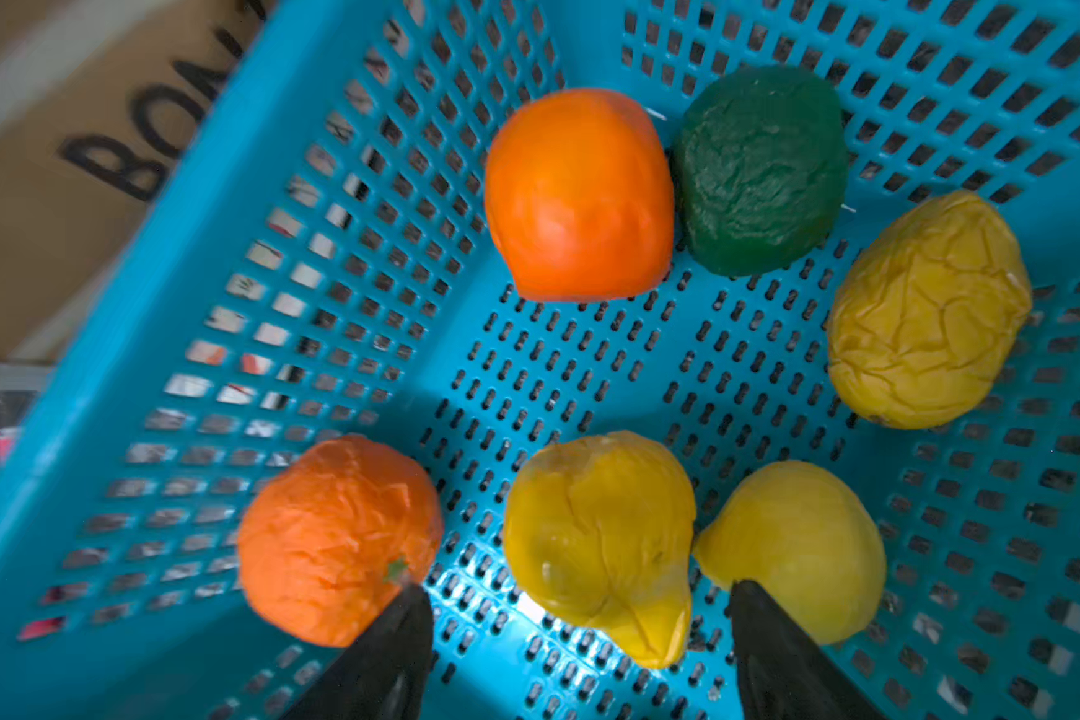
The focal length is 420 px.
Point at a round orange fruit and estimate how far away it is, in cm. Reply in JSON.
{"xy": [579, 181], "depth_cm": 13.2}
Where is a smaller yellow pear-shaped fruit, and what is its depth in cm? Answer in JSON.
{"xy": [794, 535], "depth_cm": 13.1}
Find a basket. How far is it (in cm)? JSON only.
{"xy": [310, 305], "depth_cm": 14.2}
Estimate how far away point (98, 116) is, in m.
0.113
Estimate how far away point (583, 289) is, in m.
0.146
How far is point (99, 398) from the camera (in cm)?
10.4
